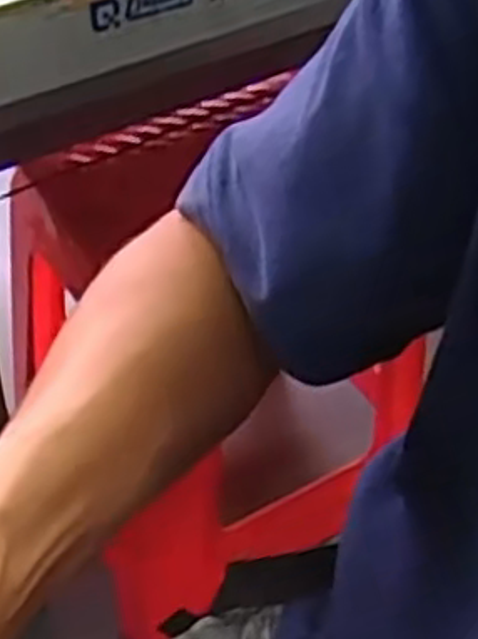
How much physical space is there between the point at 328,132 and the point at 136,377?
10.3 centimetres

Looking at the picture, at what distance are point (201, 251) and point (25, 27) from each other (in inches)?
9.30

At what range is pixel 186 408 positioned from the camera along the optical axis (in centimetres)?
37.4

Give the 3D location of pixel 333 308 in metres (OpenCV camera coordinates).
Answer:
(0.033, -0.003, 0.369)

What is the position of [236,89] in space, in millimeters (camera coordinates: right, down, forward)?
(-4, -214, 996)

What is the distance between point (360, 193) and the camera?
0.340m

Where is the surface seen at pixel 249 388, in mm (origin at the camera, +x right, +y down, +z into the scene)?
(4, 27, 405)

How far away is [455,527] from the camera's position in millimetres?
458

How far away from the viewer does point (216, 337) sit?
389mm

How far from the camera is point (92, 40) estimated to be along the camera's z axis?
0.603 m

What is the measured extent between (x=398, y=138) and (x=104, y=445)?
0.438 feet

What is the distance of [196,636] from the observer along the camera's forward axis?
55.2 centimetres

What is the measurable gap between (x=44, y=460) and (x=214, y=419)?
90 millimetres

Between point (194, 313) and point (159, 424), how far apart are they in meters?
0.046

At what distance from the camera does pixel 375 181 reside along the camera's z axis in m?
0.336

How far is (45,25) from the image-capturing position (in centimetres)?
57.9

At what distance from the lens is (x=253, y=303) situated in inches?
14.96

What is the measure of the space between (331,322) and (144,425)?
0.077 metres
